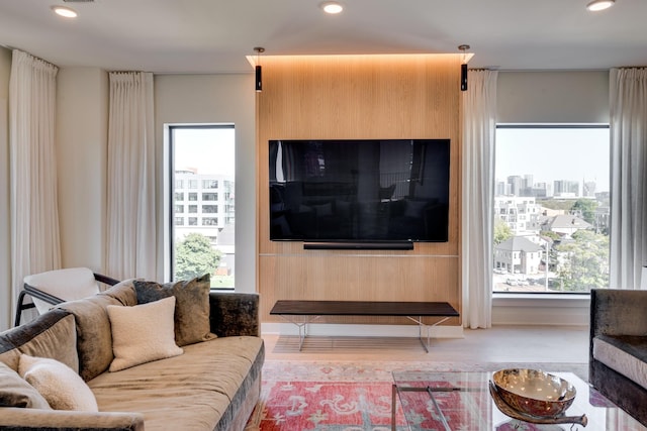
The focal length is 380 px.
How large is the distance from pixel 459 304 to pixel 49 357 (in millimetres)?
3319

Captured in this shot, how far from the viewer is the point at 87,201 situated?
3932 millimetres

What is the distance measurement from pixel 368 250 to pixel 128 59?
2996 mm

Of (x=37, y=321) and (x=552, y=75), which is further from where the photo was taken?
(x=552, y=75)

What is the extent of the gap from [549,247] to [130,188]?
4.68 meters

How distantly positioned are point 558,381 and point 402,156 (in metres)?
2.30

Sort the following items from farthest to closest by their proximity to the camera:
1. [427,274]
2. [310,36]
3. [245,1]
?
[427,274], [310,36], [245,1]

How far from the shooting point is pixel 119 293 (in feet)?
7.96

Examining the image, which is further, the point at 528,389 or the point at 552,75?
the point at 552,75

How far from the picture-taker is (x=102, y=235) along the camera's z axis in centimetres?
395

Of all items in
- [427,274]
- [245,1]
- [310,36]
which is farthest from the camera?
[427,274]

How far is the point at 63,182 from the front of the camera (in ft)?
12.9

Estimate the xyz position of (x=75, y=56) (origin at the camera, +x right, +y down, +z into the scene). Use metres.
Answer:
(-2.35, -1.52, 3.59)

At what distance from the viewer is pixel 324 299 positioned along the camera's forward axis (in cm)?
387

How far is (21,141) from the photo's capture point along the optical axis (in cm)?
345

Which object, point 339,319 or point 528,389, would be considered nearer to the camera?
point 528,389

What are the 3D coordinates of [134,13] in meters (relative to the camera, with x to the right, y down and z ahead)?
(-1.39, -1.49, 2.79)

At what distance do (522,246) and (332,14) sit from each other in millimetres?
3251

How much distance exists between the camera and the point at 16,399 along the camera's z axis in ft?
4.00

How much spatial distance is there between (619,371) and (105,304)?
3.22 meters

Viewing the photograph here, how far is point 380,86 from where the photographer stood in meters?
3.79

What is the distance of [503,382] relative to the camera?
2.00 m

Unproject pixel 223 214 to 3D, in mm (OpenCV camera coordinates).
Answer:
(-1125, -11, 4281)
